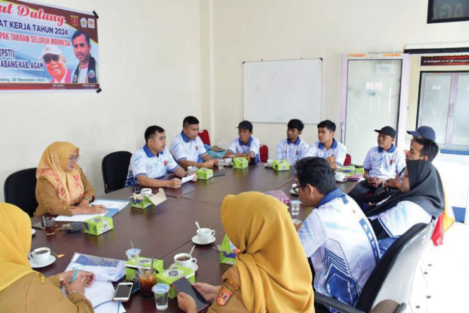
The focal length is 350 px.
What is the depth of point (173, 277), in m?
1.497
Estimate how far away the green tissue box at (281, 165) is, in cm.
383.2
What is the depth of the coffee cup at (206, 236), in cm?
194.0
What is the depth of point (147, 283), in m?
1.435
